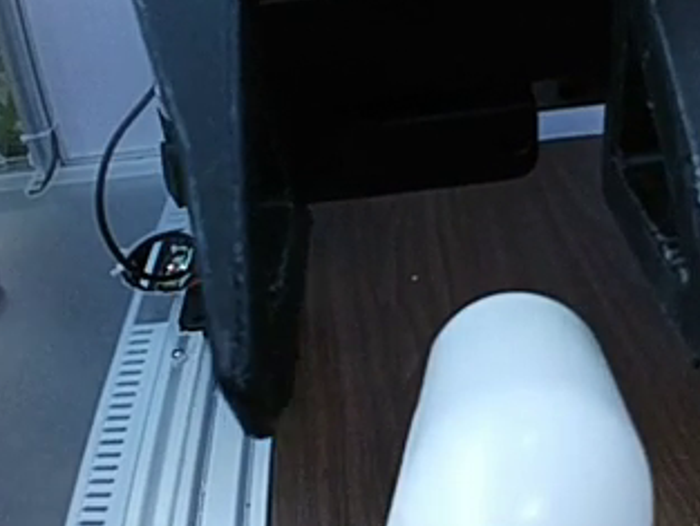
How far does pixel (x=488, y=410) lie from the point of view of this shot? 6.7 centimetres.
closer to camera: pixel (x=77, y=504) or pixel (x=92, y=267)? Pixel (x=77, y=504).
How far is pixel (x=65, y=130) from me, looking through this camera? 81.0 centimetres.
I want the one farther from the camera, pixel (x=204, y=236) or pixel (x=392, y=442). Pixel (x=392, y=442).
